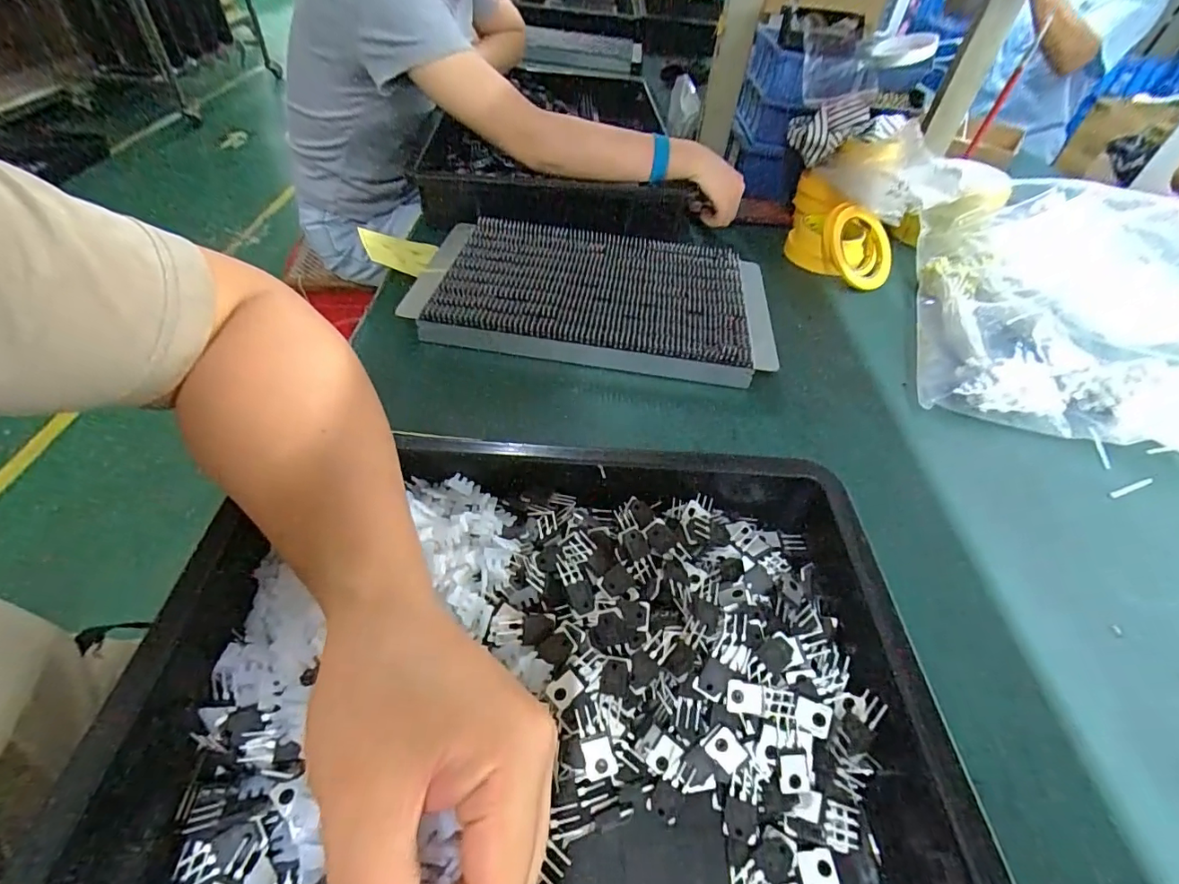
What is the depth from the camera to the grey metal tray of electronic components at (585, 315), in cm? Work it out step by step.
Opposite edges: (402, 297), (777, 352)
Actual size across the line of sight ≈ 42.4 cm
Size in pixels = √((777 − 402)² + (352 − 297)²) = 379 px
Focal length ≈ 520 px
Depth = focal length × actual size / size in pixels = 520 × 42.4 / 379 = 58.2 cm
